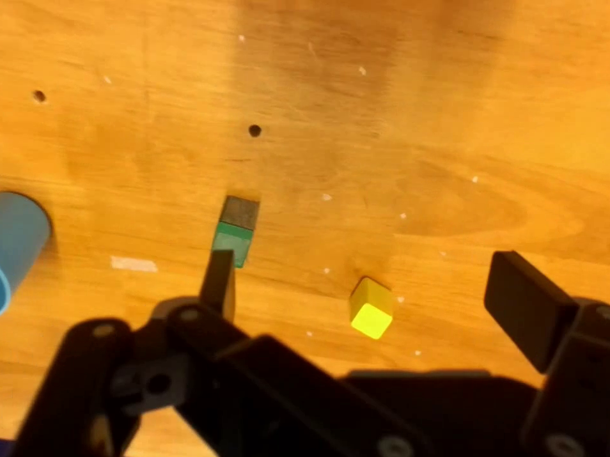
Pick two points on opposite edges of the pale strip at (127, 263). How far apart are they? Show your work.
Actual size ≈ 4.2 cm
Opposite edges: (111, 262), (157, 267)
Apparent size = √((157 - 111)² + (267 - 262)²) = 46 px
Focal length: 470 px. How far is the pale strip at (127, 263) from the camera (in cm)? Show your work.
Distance = focal length · actual size / apparent size = 470 · 4.2 / 46 = 42.9 cm
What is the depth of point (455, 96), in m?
0.325
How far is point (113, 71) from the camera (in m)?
0.336
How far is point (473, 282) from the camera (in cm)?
40.3
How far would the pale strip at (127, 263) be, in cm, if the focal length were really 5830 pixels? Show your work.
Distance = focal length · actual size / apparent size = 5830 · 4.2 / 46 = 532.3 cm
